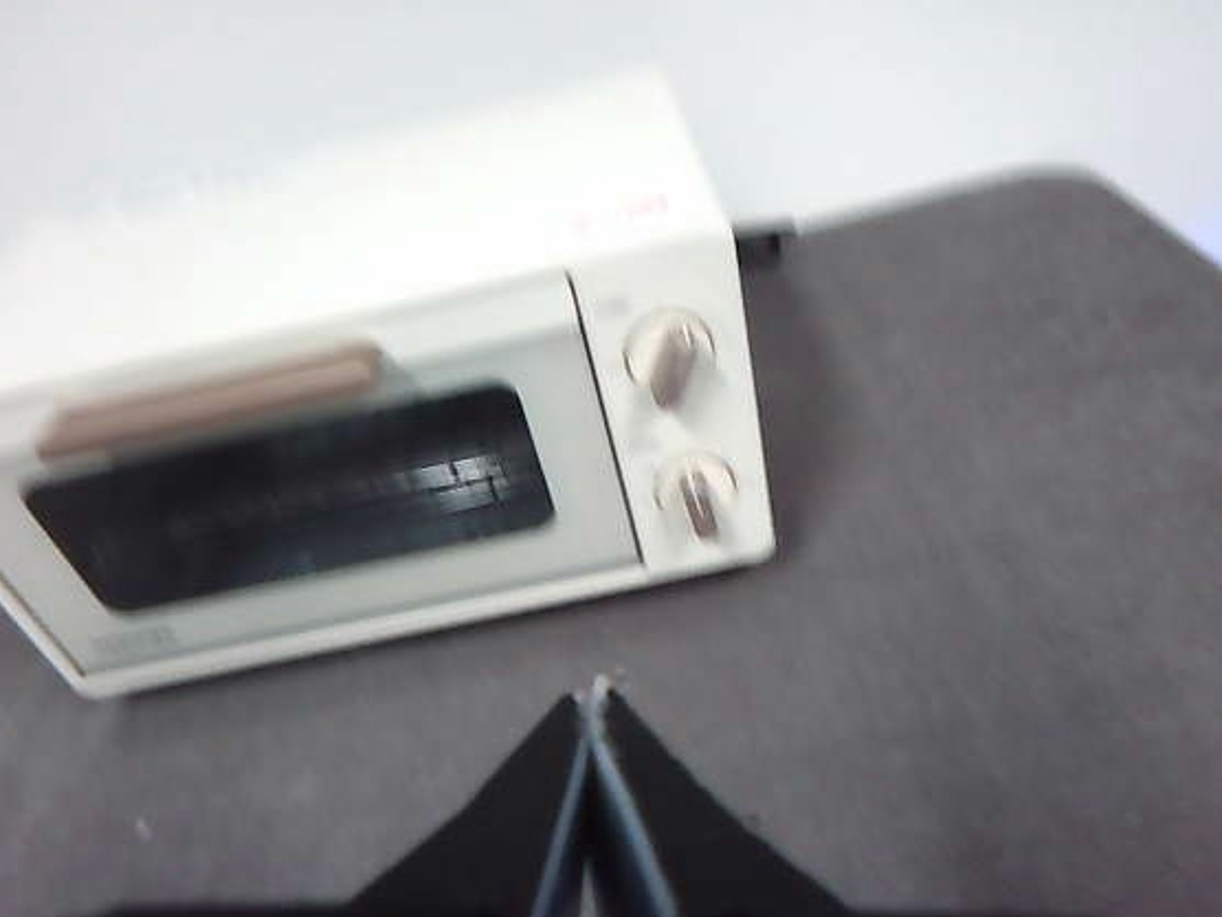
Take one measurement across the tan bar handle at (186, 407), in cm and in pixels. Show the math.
Physical span ≈ 13.5 cm
Edges: (38, 440), (379, 365)
Span in the image = √((379 − 38)² + (440 − 365)²) = 349 px
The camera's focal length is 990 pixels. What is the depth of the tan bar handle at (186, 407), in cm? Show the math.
Distance = focal length × physical span ÷ span in the image = 990 × 13.5 ÷ 349 = 38.3 cm
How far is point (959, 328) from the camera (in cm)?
64.1
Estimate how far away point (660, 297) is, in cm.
39.1
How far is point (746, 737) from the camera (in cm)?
44.2
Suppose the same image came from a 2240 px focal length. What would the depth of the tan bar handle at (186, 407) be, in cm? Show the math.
Distance = focal length × physical span ÷ span in the image = 2240 × 13.5 ÷ 349 = 86.6 cm
